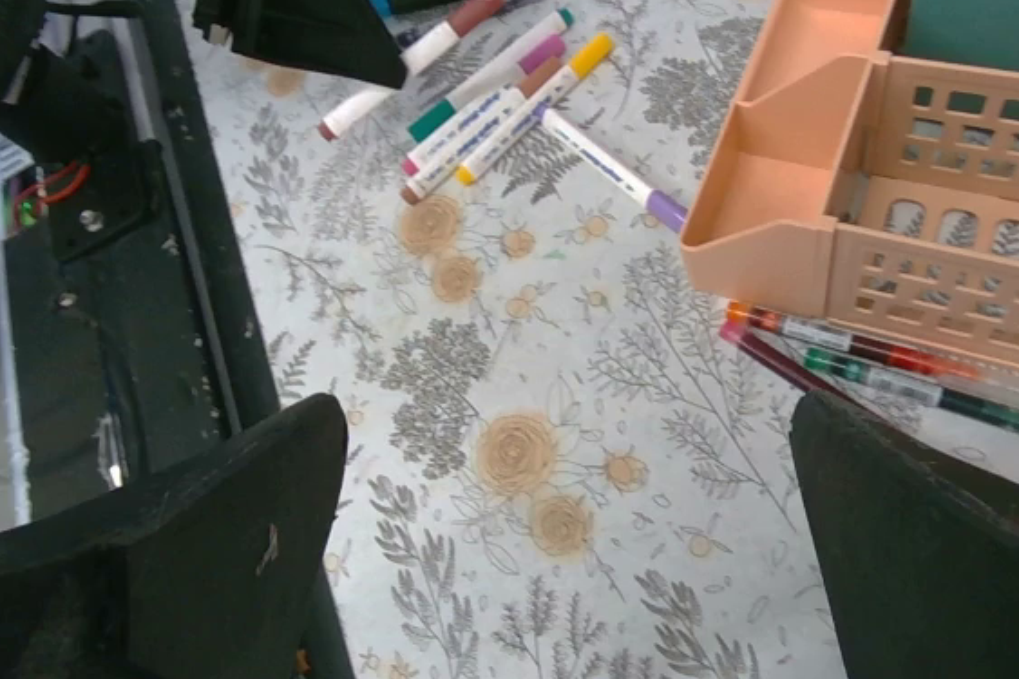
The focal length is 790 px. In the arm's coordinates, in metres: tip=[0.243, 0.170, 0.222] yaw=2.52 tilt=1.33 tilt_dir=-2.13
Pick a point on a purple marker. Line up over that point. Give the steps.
Purple marker: at (657, 203)
Going straight down, the gripper lands at: (697, 567)
Error right in the image ≈ -0.006 m
Error up in the image ≈ 0.179 m
Image right, in the arm's axes = (cos(yaw), sin(yaw)) = (cos(2.52), sin(2.52)) = (-0.813, 0.582)
Image up, in the arm's axes = (-sin(yaw), cos(yaw)) = (-0.582, -0.813)
Move = error right × image right + error up × image up = -0.006 × (-0.813, 0.582) + 0.179 × (-0.582, -0.813) = (-0.099, -0.149) m
Goal = tip + move = (0.243, 0.170) + (-0.099, -0.149) = (0.144, 0.021) m
Distance to move = √((-0.099)² + (-0.149)²) = 0.179 m
Lined up to begin with (within 0.02 m)? 0.179 ≥ 0.02, so no
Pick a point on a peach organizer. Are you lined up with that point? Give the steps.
Peach organizer: at (898, 163)
Going straight down, the gripper lands at: (697, 567)
Error right in the image ≈ 0.110 m
Error up in the image ≈ 0.177 m
Image right, in the arm's axes = (cos(yaw), sin(yaw)) = (cos(2.52), sin(2.52)) = (-0.813, 0.582)
Image up, in the arm's axes = (-sin(yaw), cos(yaw)) = (-0.582, -0.813)
Move = error right × image right + error up × image up = 0.110 × (-0.813, 0.582) + 0.177 × (-0.582, -0.813) = (-0.192, -0.080) m
Goal = tip + move = (0.243, 0.170) + (-0.192, -0.080) = (0.051, 0.090) m
Distance to move = √((-0.192)² + (-0.080)²) = 0.208 m
Lined up (within 0.02 m)? 0.208 ≥ 0.02, so no
